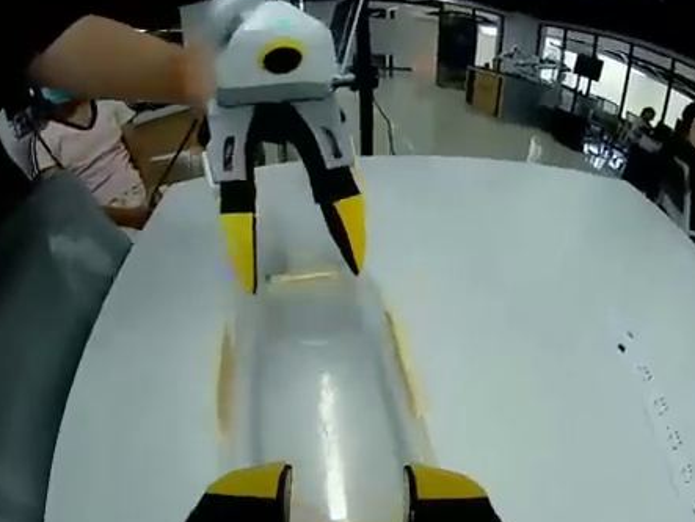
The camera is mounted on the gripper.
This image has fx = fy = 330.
How far off is the spot at (x=524, y=134) from whoever took this picture? Give it in centimeters. 382.0 cm
Camera-to-spot at (x=505, y=71) range? Give it in centimeters. 411.2 cm
Tell me the distance from the camera to the spot at (x=116, y=138). Give it in centimeters. 78.8 cm
Based on this photo, what's the distance between the spot at (x=494, y=478) and the spot at (x=505, y=71)? Give it in centimeters. 557.6 cm
